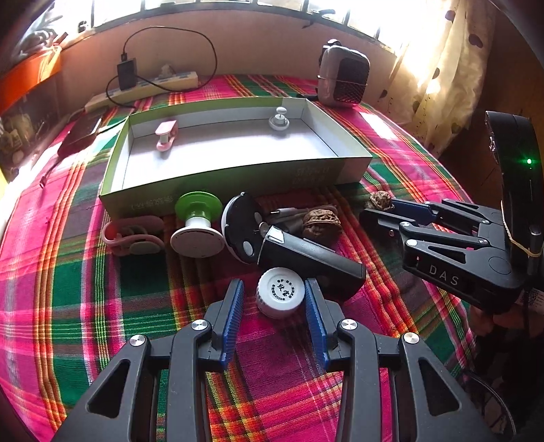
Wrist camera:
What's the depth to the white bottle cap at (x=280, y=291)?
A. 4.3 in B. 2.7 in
A.
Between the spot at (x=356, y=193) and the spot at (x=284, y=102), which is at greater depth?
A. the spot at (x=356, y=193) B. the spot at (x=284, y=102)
B.
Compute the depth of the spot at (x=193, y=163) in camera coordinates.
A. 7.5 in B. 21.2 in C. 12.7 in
A.
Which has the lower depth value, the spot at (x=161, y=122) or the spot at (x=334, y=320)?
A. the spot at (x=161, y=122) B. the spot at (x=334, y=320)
B.
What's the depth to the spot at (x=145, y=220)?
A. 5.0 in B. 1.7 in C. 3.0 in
A.
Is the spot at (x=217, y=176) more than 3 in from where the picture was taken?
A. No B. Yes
B.
